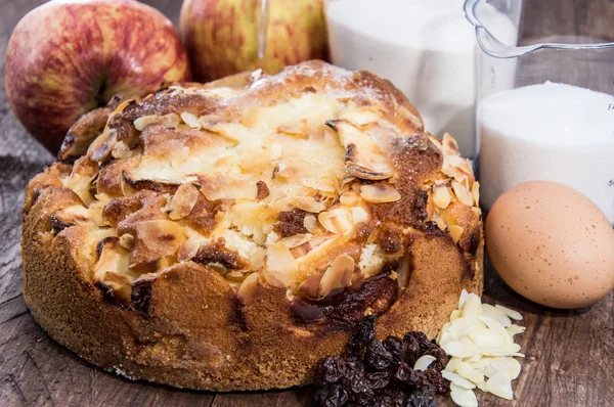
### Longest side of the raisin @ (361, 335) — how long?
17 millimeters.

### Tell me the distance from the camera to the raisin @ (361, 335).
450 millimeters.

